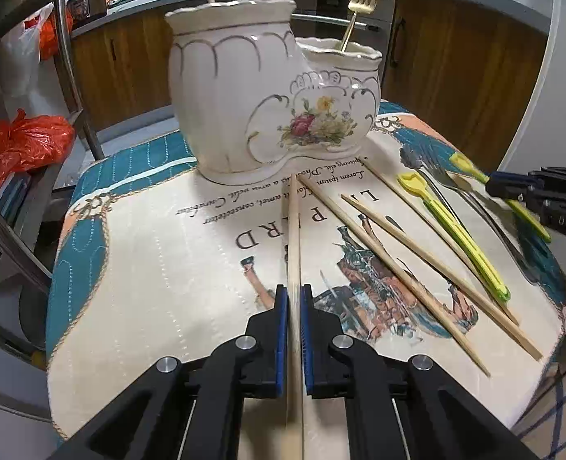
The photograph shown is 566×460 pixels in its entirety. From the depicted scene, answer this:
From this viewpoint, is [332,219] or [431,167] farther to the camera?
[431,167]

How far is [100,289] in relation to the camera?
0.418 feet

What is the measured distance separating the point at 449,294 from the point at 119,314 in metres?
0.20

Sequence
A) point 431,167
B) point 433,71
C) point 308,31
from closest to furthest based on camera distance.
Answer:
point 431,167 → point 433,71 → point 308,31

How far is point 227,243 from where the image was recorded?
6.08 inches

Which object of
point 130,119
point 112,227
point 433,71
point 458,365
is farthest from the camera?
point 130,119

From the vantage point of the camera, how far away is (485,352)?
102 millimetres

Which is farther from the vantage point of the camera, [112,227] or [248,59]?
[112,227]

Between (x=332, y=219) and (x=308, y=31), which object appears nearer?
(x=332, y=219)

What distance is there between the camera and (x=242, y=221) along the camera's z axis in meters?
0.17

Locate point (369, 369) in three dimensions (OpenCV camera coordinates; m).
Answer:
(0.024, 0.040, 0.061)

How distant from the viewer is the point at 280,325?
0.09 metres

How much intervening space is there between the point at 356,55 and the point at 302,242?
0.14 metres

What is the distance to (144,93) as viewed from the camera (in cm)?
117.4

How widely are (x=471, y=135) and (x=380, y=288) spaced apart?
52.3cm

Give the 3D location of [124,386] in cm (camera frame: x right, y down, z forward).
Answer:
(-8.3, 8.0, 9.2)

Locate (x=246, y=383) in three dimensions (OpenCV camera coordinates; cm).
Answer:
(-1.1, 4.4, 6.2)

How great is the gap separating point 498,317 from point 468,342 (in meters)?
0.04

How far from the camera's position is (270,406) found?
9.5cm

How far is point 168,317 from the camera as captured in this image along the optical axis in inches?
4.77

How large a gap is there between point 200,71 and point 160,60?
145.5 centimetres

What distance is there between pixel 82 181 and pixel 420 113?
0.70 m

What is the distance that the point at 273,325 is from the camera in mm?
89
